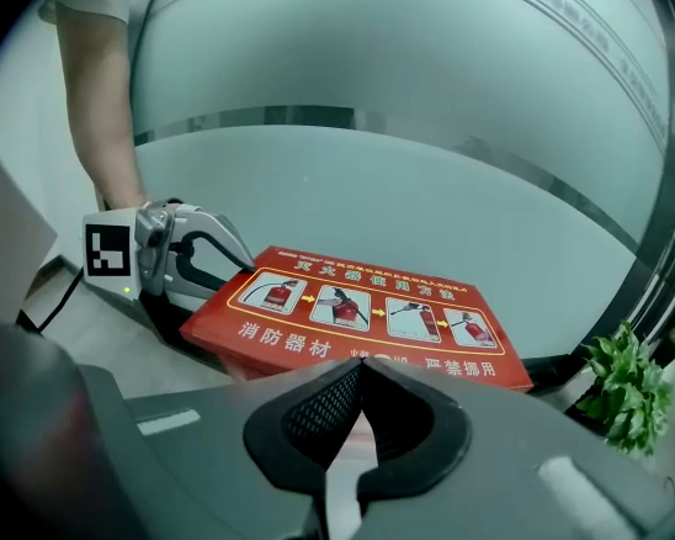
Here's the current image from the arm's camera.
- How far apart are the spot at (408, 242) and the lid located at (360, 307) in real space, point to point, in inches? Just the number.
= 9.4
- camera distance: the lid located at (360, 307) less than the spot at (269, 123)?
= yes
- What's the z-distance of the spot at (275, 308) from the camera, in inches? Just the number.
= 7.4
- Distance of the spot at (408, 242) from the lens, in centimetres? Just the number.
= 38.1
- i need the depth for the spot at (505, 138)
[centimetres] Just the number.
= 23.0
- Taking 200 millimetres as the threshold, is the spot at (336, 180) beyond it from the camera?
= yes
